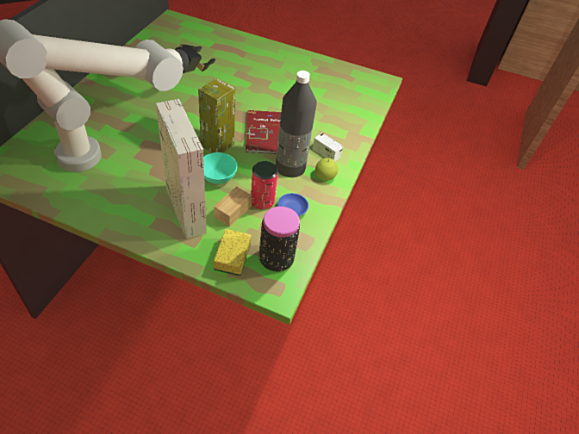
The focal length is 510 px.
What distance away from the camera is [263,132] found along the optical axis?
5.045 ft

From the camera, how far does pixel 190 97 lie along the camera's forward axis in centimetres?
163.1

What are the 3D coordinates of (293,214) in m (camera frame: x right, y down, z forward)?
(0.008, -0.005, 1.150)

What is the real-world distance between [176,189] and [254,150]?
1.182ft

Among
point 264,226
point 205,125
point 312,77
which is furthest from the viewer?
point 312,77

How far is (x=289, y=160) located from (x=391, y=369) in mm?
952

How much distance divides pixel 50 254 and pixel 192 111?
0.77 meters

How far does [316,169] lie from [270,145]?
17.7 centimetres

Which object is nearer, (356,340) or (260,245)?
(260,245)

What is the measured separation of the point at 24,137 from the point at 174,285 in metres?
0.83

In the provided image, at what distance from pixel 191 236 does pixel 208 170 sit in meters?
0.23

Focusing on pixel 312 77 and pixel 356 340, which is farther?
pixel 356 340

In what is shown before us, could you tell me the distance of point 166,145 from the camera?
1152mm

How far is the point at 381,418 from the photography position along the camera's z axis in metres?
1.77

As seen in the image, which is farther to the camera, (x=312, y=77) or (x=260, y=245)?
(x=312, y=77)

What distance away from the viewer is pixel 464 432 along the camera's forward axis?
176.7 centimetres

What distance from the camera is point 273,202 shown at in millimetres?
1350

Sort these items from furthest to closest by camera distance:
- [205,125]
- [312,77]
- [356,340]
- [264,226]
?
[356,340]
[312,77]
[205,125]
[264,226]

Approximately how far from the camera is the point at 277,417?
1.73m

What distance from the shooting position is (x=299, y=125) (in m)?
1.29

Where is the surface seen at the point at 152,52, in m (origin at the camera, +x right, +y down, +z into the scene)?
(-0.339, -0.408, 1.234)

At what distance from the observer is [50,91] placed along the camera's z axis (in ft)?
3.87

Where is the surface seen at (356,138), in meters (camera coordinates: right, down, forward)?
(0.206, -0.244, 1.577)
